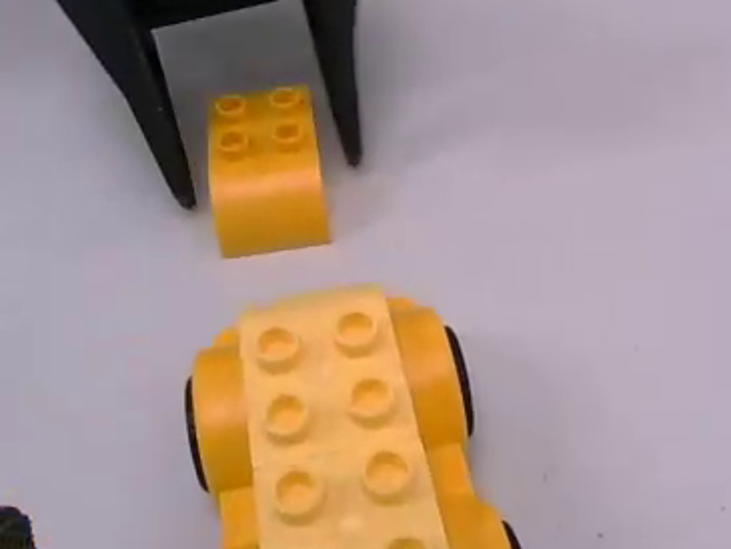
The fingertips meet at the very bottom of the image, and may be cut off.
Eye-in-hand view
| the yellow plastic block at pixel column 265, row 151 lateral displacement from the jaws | 0.042 meters left. |
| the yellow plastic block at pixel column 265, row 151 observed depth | 0.223 meters. |
